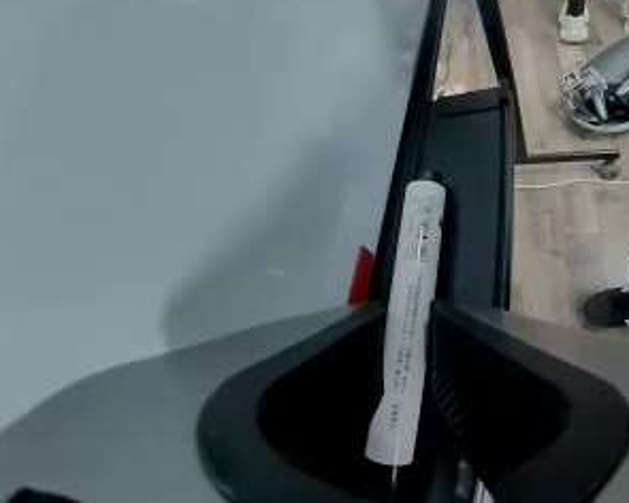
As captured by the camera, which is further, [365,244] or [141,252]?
[365,244]

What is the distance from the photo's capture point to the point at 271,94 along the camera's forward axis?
86 mm

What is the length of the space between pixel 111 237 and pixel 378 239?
9.0 cm

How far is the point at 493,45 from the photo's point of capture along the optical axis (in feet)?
1.51

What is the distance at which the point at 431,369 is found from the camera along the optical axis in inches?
4.50

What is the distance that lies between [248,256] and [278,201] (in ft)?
0.06

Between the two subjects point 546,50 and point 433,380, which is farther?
point 546,50

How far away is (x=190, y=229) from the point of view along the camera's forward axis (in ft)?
0.25

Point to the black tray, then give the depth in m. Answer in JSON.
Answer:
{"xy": [476, 160], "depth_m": 0.120}

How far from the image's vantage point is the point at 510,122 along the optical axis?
0.12m

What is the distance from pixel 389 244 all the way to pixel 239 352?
0.218ft

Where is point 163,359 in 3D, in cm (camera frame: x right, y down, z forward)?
(-3.8, 2.8, 8.6)

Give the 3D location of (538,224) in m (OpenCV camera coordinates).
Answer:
(0.565, -0.037, 0.707)

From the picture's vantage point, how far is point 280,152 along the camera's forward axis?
0.09 metres

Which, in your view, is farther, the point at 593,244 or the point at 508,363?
the point at 593,244

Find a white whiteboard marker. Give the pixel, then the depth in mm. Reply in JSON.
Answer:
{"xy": [410, 318], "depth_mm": 115}

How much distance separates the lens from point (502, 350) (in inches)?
2.97

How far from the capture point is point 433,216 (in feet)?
0.38

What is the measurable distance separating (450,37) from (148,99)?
1479mm
